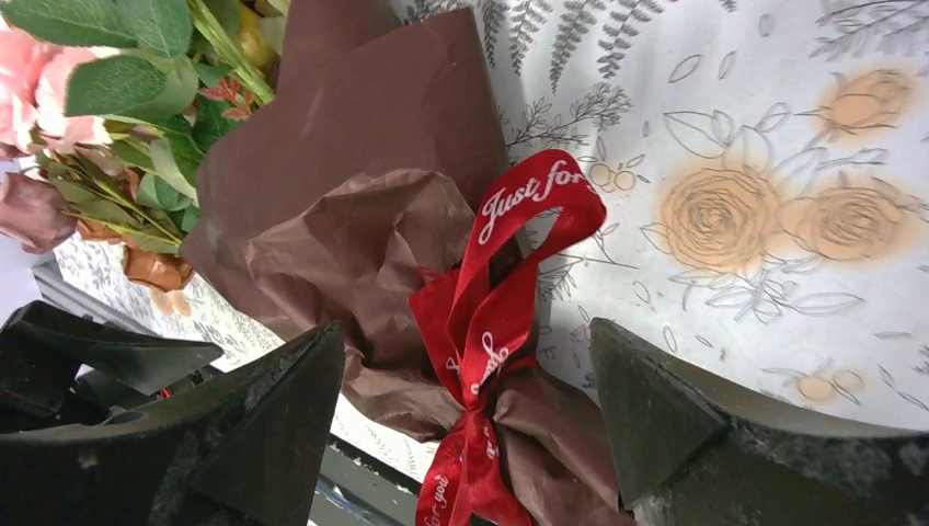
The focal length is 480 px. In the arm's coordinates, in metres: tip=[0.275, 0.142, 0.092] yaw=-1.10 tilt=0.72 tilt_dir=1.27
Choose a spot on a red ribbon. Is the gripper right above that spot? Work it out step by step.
Red ribbon: pixel (472, 318)
Where the gripper would land: (528, 277)
Offset right in the image: about -0.017 m
Offset up in the image: about -0.016 m
Image right, in the arm's axes = (cos(yaw), sin(yaw)) = (cos(-1.10), sin(-1.10)) = (0.454, -0.891)
Image up, in the arm's axes = (-sin(yaw), cos(yaw)) = (0.891, 0.454)
Move = offset right * image right + offset up * image up = -0.017 * (0.454, -0.891) + (-0.016) * (0.891, 0.454) = (-0.022, 0.008) m
Goal = tip + move = (0.275, 0.142) + (-0.022, 0.008) = (0.253, 0.150) m
Length of the move = sqrt((-0.022)^2 + 0.008^2) = 0.023 m
Lined up (within 0.02 m)? 0.023 >= 0.02, so no
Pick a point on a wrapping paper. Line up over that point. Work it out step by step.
Wrapping paper: pixel (336, 207)
Where the gripper would land: (528, 277)
Offset right in the image: about -0.071 m
Offset up in the image: about 0.025 m
Image right, in the arm's axes = (cos(yaw), sin(yaw)) = (cos(-1.10), sin(-1.10)) = (0.454, -0.891)
Image up, in the arm's axes = (-sin(yaw), cos(yaw)) = (0.891, 0.454)
Move = offset right * image right + offset up * image up = -0.071 * (0.454, -0.891) + 0.025 * (0.891, 0.454) = (-0.010, 0.075) m
Goal = tip + move = (0.275, 0.142) + (-0.010, 0.075) = (0.265, 0.217) m
Length of the move = sqrt((-0.010)^2 + 0.075^2) = 0.076 m
Lined up before the move (within 0.02 m)? 0.076 >= 0.02, so no
